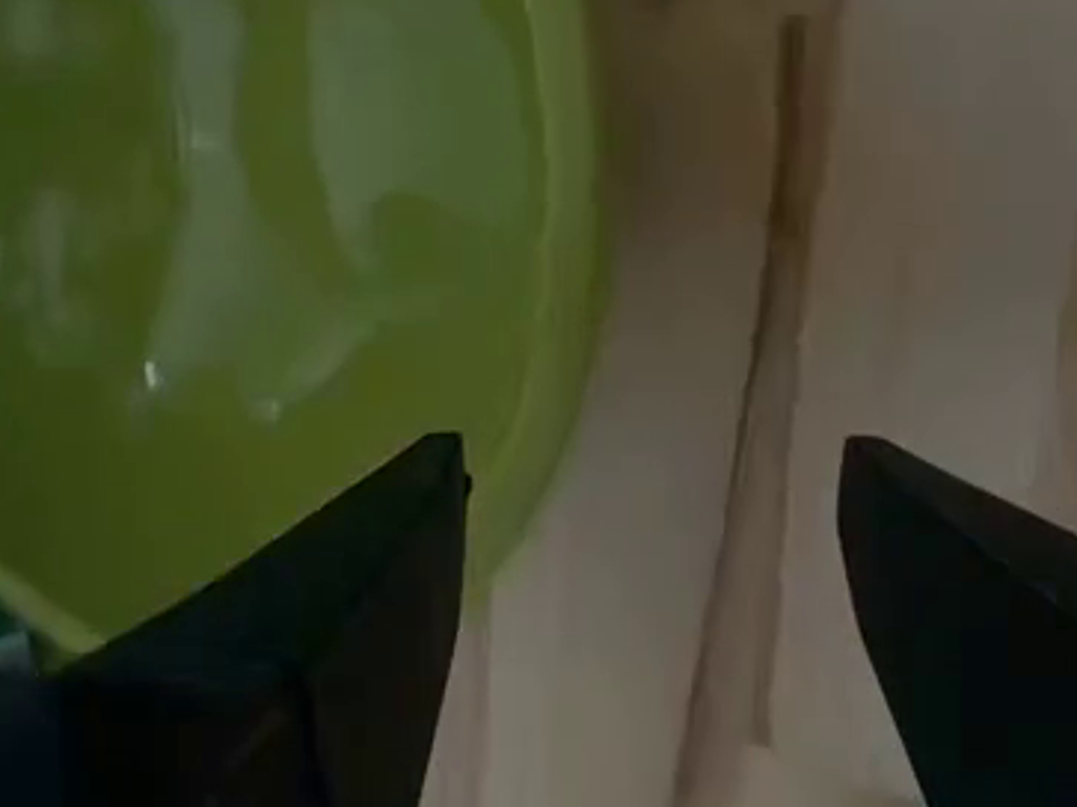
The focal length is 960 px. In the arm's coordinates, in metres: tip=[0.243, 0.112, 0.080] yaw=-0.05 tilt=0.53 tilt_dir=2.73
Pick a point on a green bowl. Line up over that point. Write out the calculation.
Green bowl: at (170, 161)
Where the gripper would land: (855, 354)
Error right in the picture ≈ -0.146 m
Error up in the picture ≈ 0.037 m
Picture right, in the arm's axes = (cos(yaw), sin(yaw)) = (cos(-0.05), sin(-0.05)) = (0.999, -0.050)
Picture up, in the arm's axes = (-sin(yaw), cos(yaw)) = (0.050, 0.999)
Move = error right × picture right + error up × picture up = -0.146 × (0.999, -0.050) + 0.037 × (0.050, 0.999) = (-0.144, 0.044) m
Target = tip + move = (0.243, 0.112) + (-0.144, 0.044) = (0.099, 0.156) m
Distance to move = √((-0.144)² + 0.044²) = 0.151 m
Lined up before moving (within 0.02 m)? 0.151 ≥ 0.02, so no
